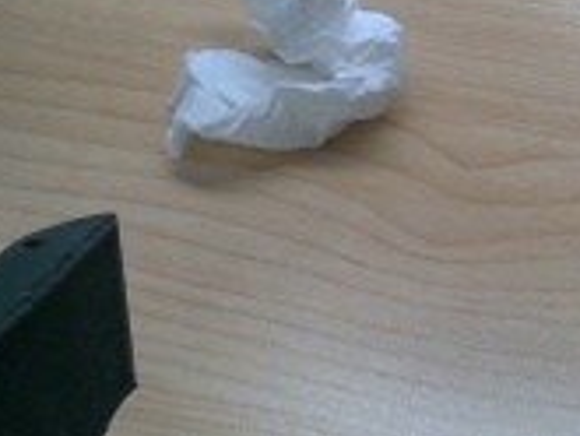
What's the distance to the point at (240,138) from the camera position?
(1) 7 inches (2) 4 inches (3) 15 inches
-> 1
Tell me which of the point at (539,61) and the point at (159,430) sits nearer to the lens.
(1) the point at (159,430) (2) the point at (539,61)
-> 1
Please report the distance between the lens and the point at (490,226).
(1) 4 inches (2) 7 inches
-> 2
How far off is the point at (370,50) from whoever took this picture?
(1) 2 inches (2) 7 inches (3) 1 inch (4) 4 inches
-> 2
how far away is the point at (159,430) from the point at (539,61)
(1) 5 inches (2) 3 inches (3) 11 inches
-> 1
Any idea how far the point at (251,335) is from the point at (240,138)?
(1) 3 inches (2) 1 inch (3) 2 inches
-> 3
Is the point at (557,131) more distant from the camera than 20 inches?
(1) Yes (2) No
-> 2
